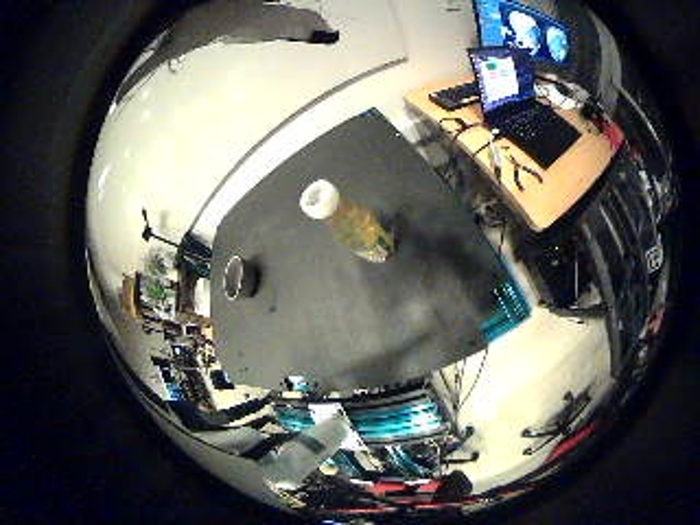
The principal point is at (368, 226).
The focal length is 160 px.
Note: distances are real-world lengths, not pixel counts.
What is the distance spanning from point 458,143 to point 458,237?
0.309m

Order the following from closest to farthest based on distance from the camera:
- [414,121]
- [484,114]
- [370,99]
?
1. [484,114]
2. [370,99]
3. [414,121]

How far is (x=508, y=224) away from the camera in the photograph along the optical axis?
0.900m

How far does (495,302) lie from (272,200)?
79.9cm

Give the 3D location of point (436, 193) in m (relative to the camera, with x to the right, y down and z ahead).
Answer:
(0.134, -0.063, 0.376)

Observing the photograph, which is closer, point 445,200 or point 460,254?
point 460,254

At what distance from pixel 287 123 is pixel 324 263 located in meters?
0.643

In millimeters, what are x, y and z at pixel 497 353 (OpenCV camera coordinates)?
(670, 751, 641)

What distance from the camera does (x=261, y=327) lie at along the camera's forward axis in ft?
1.245

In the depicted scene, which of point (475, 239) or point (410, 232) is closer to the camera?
point (475, 239)

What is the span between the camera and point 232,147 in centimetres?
56.9

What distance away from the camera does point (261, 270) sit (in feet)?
1.556

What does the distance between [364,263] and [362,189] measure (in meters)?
0.208

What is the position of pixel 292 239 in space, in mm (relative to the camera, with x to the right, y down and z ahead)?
(-271, 59, 480)

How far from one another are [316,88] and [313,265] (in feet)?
2.212

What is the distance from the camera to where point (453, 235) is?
0.325 meters

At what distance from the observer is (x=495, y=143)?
1.281 ft

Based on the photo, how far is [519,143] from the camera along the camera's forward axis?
1.196 feet

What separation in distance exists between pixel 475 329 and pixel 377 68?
0.904 meters

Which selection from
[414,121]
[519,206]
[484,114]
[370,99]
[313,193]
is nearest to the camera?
[313,193]

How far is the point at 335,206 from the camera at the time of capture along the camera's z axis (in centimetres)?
18.1

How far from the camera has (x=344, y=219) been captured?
0.201 meters

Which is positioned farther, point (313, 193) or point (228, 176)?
point (228, 176)
